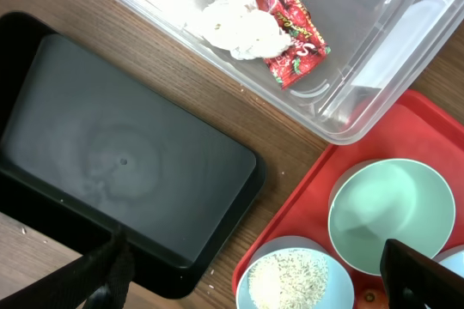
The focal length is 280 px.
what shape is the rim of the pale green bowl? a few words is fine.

round, like a circle

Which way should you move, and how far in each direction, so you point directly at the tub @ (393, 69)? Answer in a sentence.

The sideways and vertical offset from the gripper's axis to the tub @ (393, 69) is 9.7 centimeters to the right and 4.1 centimeters up.

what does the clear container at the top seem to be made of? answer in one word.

plastic

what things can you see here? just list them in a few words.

black tray, clear container, red tray, bowls, red wrapper

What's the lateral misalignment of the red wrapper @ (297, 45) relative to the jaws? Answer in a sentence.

The lateral move that lines the hand up with the red wrapper @ (297, 45) is 3.7 centimeters to the right.

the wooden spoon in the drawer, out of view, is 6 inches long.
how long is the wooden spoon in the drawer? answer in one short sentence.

the wooden spoon is 6 inches long.

